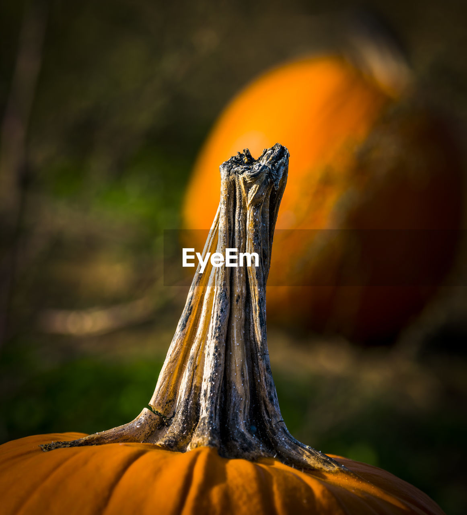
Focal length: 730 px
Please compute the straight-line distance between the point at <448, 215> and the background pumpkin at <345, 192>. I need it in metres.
0.110 m
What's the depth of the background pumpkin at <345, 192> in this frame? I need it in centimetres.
62.4 cm
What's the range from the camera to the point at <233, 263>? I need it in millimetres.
358 mm
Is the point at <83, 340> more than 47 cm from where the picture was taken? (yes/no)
yes
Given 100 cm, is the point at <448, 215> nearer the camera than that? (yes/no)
yes
